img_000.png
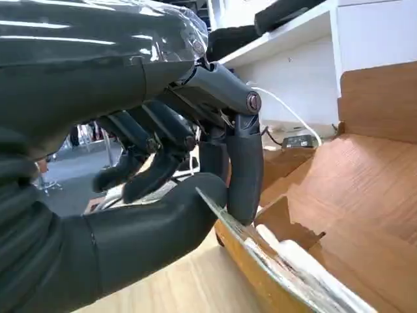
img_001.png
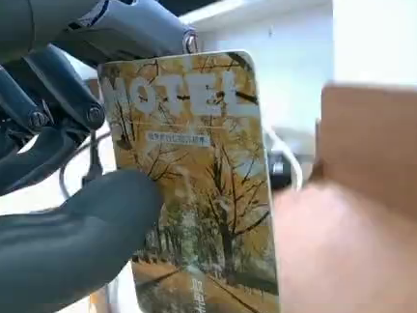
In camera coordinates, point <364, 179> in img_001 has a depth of 26.1 centimeters.
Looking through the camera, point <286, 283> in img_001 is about 21.3 centimeters away.
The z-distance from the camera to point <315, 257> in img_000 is 16.3 centimeters.
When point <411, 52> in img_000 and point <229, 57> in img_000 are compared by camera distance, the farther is point <229, 57> in img_000.
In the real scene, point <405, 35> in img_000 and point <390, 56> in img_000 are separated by 4.4 centimeters, point to point.
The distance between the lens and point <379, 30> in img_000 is 42.2 centimeters.
